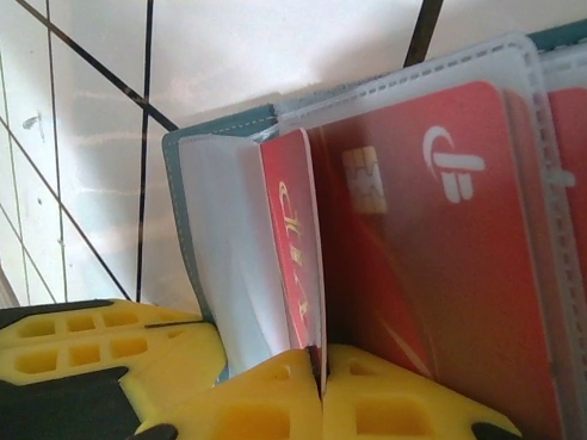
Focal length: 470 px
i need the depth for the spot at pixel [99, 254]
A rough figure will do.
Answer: 10 inches from the camera.
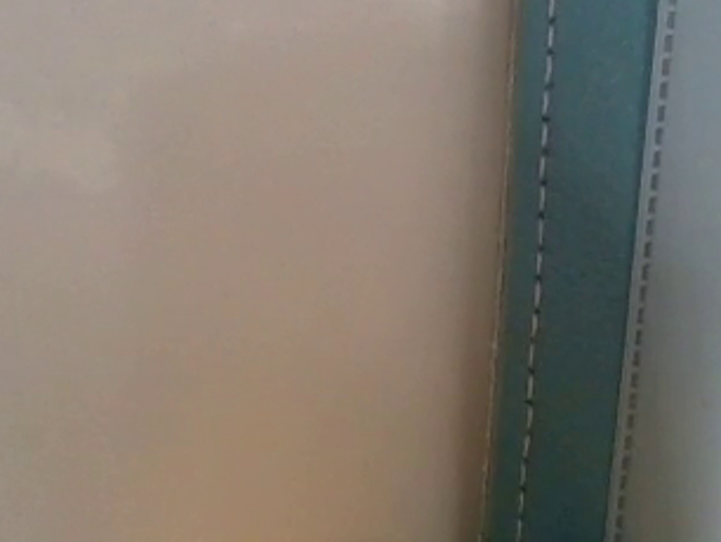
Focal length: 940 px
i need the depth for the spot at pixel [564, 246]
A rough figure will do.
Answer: 4 inches from the camera.
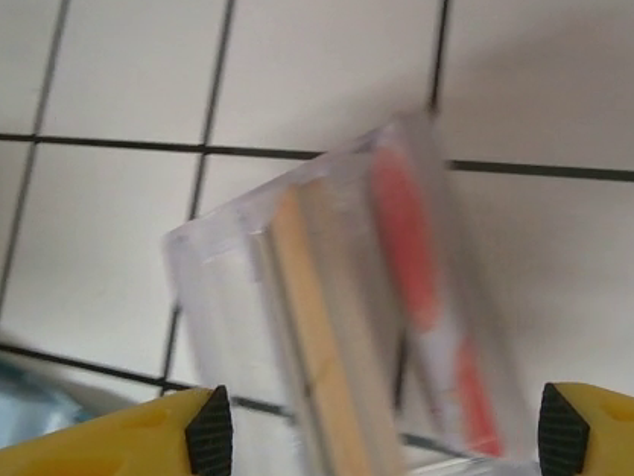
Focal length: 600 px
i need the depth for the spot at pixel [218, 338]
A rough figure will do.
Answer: 10 inches from the camera.
